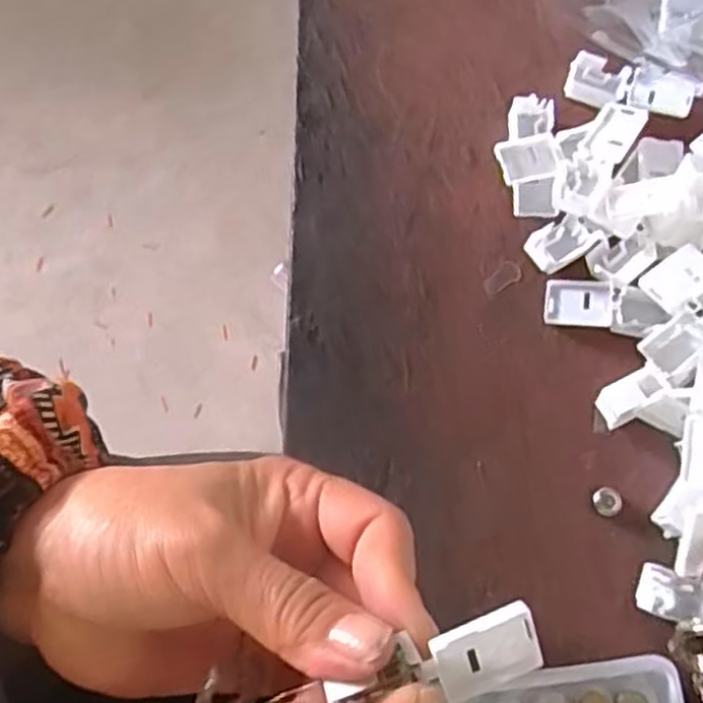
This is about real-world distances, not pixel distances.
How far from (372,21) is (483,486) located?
22.9 centimetres

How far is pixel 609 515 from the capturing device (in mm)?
301

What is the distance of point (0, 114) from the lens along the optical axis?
1.152 metres

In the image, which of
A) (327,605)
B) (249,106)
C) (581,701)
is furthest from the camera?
(249,106)

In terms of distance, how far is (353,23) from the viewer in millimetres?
367

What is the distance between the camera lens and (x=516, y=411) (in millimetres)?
313

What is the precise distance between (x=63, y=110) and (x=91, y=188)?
156mm

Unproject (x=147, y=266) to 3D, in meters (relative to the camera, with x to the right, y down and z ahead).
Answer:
(-0.299, -0.125, 1.107)

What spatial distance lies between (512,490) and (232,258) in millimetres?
853

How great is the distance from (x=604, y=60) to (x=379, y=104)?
106 millimetres

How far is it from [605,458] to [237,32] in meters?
1.128

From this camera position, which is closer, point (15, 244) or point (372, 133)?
point (372, 133)

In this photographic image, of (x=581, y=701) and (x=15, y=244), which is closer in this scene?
(x=581, y=701)

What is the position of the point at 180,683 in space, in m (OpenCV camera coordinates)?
(-0.051, 0.100, 0.226)

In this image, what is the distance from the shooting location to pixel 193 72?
4.009 feet

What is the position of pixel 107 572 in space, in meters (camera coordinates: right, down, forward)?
(-0.067, 0.060, 0.206)

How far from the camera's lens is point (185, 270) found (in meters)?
1.101

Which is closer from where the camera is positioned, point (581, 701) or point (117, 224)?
point (581, 701)

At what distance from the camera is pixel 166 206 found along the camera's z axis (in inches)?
44.59

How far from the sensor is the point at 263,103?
3.883 ft

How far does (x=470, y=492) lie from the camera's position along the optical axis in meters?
0.301

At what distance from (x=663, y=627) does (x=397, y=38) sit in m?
0.284

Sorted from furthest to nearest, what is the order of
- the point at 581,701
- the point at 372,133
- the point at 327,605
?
1. the point at 372,133
2. the point at 581,701
3. the point at 327,605
